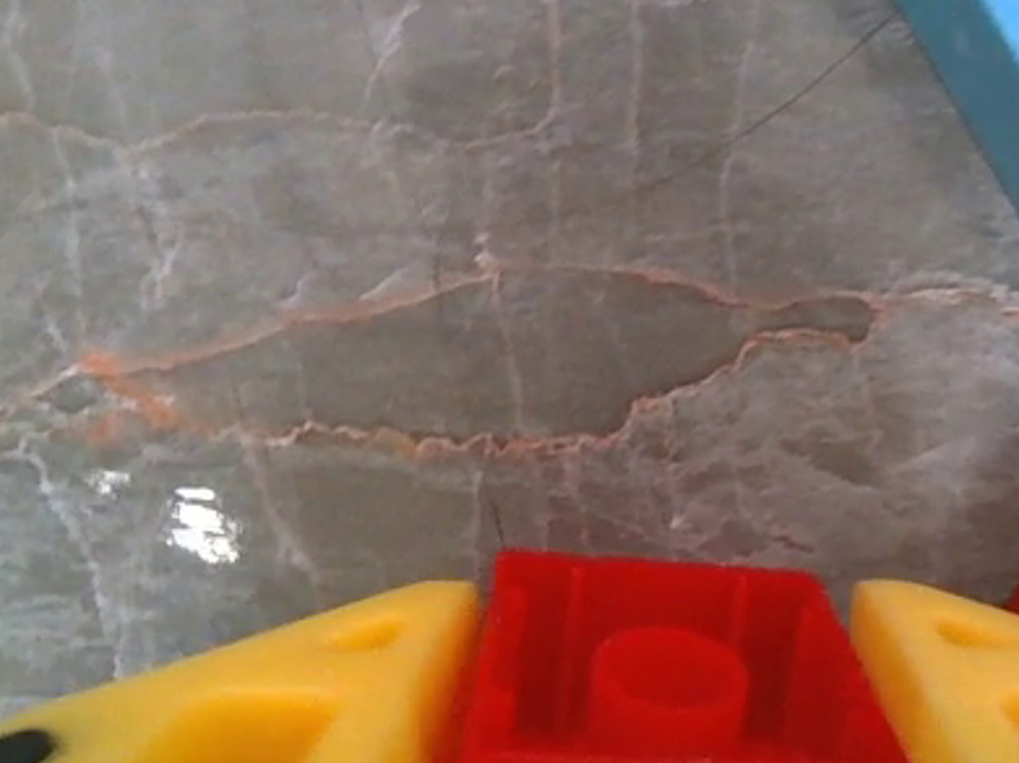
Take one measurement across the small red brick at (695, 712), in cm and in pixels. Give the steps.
Actual span ≈ 3.0 cm
Edge pixels: (465, 712), (879, 712)
Apparent span = 879 - 465 = 414 px
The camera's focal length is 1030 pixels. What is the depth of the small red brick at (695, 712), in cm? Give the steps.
Depth = focal length × actual span / apparent span = 1030 × 3.0 / 414 = 7.5 cm
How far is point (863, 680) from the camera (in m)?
0.078
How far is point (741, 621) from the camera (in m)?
0.088
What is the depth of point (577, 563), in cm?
8.8
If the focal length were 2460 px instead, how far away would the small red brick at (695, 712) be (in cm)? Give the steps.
Depth = focal length × actual span / apparent span = 2460 × 3.0 / 414 = 17.8 cm
